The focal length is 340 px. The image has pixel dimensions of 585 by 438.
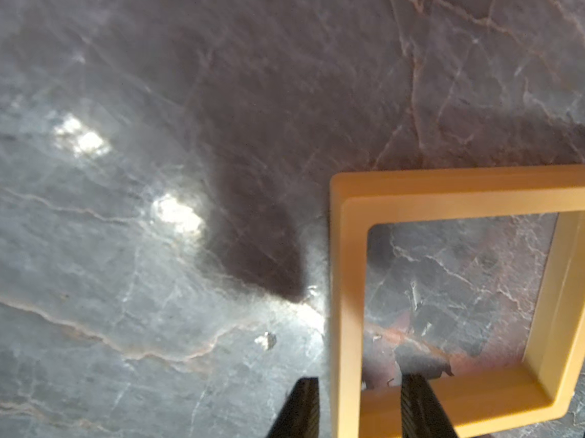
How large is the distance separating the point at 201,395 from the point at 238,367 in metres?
0.016

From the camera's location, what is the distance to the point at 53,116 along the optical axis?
0.303 feet

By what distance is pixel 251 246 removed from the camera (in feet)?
0.353

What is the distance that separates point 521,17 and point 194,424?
162 millimetres

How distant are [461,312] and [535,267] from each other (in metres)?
0.032

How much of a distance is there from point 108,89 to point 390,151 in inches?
2.84

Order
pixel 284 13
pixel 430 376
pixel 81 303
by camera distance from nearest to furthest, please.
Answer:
pixel 284 13
pixel 81 303
pixel 430 376

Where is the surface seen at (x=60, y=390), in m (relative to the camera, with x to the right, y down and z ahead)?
(-0.069, 0.049, 0.125)

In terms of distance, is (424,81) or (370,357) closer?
(424,81)

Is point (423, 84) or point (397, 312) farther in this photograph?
point (397, 312)

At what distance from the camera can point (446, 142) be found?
0.096 meters

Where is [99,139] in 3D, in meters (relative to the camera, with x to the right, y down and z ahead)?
(-0.046, -0.019, 0.095)

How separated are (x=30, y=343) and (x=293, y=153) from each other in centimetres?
9.1

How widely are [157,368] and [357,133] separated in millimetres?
94

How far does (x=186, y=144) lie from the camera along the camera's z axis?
0.095m

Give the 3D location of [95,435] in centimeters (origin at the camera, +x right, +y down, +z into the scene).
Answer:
(-6.2, 6.6, 13.3)

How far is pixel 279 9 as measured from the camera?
0.272 feet

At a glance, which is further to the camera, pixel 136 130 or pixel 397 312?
pixel 397 312

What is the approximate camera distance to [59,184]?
9.9 centimetres

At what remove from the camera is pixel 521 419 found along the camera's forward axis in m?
0.117

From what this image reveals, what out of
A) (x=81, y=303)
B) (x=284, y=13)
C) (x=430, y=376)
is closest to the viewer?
(x=284, y=13)

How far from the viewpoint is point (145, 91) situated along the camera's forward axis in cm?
9.0

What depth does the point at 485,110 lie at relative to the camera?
0.092 m
